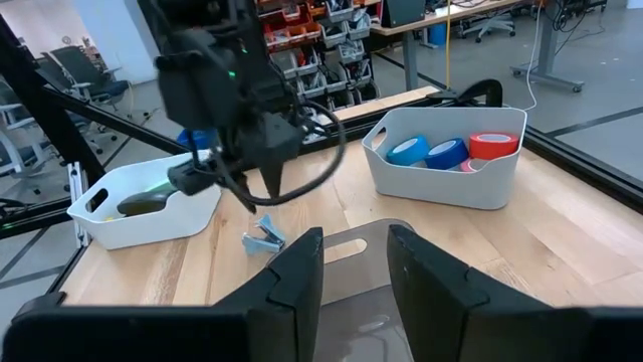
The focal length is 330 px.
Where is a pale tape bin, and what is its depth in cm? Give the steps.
Position in the image: (478, 190)
Opposite edges: (367, 158), (517, 158)
Size in the image = 517 − 367 = 150 px
Physical size ≈ 18.2 cm
Distance = focal length × physical size ÷ size in the image = 330 × 18.2 ÷ 150 = 40.0 cm
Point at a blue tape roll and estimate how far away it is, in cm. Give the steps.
Position in the image: (447, 155)
Opposite edges: (426, 164), (466, 147)
Size in the image = √((466 − 426)² + (164 − 147)²) = 43 px
Physical size ≈ 6.0 cm
Distance = focal length × physical size ÷ size in the image = 330 × 6.0 ÷ 43 = 46.0 cm
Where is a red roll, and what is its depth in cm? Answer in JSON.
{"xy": [492, 145], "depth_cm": 42.9}
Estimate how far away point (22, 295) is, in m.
1.858
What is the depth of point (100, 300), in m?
0.422
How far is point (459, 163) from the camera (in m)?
0.462
